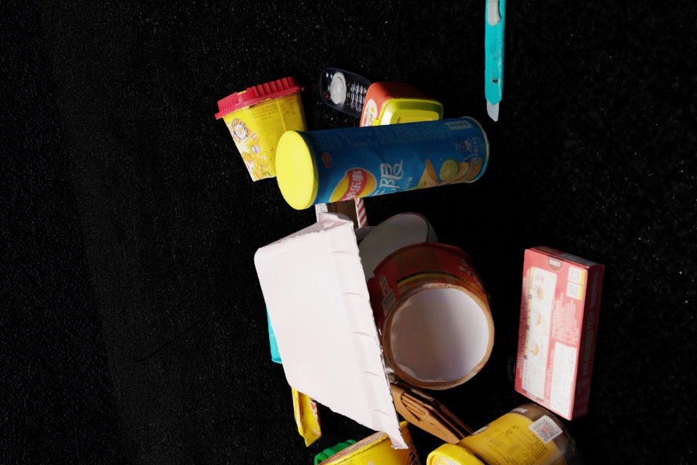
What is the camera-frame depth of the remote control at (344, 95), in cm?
89.6
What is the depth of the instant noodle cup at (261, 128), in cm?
102.6
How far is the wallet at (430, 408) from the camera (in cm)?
84.3
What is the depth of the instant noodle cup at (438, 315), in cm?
71.8
